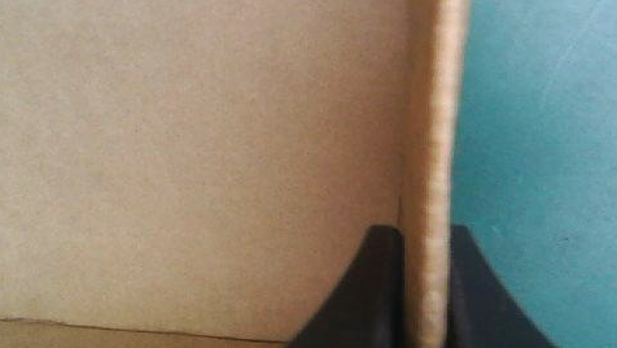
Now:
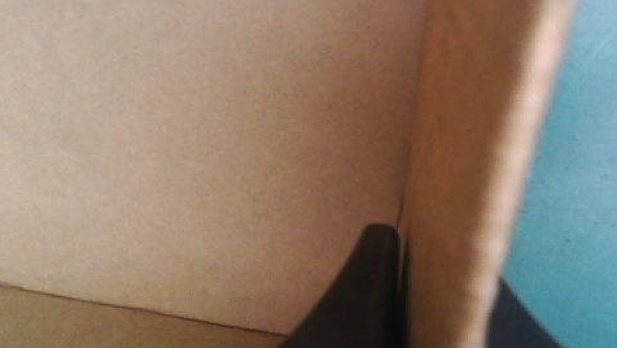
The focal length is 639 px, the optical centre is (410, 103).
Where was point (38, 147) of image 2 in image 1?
[74, 189]
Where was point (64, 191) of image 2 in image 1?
[98, 227]
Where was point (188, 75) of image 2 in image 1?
[201, 112]
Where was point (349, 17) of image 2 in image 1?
[337, 46]
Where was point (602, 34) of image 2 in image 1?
[564, 39]
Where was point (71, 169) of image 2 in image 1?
[104, 206]
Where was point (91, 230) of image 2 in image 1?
[124, 262]
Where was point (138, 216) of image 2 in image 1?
[164, 245]
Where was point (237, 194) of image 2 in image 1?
[252, 216]
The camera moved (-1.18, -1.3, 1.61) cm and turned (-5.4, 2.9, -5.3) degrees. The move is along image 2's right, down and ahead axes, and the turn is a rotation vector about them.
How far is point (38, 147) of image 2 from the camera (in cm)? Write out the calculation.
Same point in image 1: (74, 189)
Lens distortion: small
Without the rotation = (74, 189) rotated by (5.4, -2.9, 5.3) degrees = (30, 96)
Parallax in y = 96 - 147 = -51 px
Pixels from centre = 96 - 103 = -7 px
Depth = (focal length · move down - pixels from centre · move ahead) / parallax = (639 · (-1.3) - (-7) · 1.61) / (-51) = (-830.7 - (-11.27)) / (-51) = -819.43 / (-51) = 16.1 cm
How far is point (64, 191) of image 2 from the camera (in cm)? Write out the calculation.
Same point in image 1: (98, 227)
Lens distortion: small
Without the rotation = (98, 227) rotated by (5.4, -2.9, 5.3) degrees = (53, 137)
Parallax in y = 137 - 191 = -54 px
Pixels from centre = 137 - 103 = 34 px
Depth = (focal length · move down - pixels from centre · move ahead) / parallax = (639 · (-1.3) - 34 · 1.61) / (-54) = (-830.7 - 54.74) / (-54) = -885.44 / (-54) = 16.4 cm
